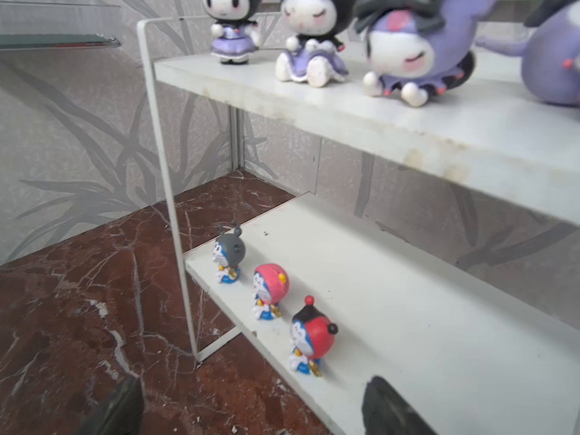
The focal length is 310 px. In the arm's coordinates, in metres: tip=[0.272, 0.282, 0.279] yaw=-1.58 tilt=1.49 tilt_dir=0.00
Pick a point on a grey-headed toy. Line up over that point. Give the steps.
Grey-headed toy: at (228, 254)
Where the gripper would land: below the picture
Offset right in the picture ≈ -0.016 m
Offset up in the picture ≈ 0.154 m
Picture right, in the arm's axes = (cos(yaw), sin(yaw)) = (cos(-1.58), sin(-1.58)) = (-0.009, -1.000)
Picture up, in the arm's axes = (-sin(yaw), cos(yaw)) = (1.000, -0.009)
Move = offset right · picture right + offset up · picture up = -0.016 · (-0.009, -1.000) + 0.154 · (1.000, -0.009) = (0.154, 0.015) m
Target = tip + move = (0.272, 0.282) + (0.154, 0.015) = (0.426, 0.297) m
Length of the move = √(0.154² + 0.015²) = 0.155 m
Lined up to begin with (within 0.02 m)? 0.155 ≥ 0.02, so no
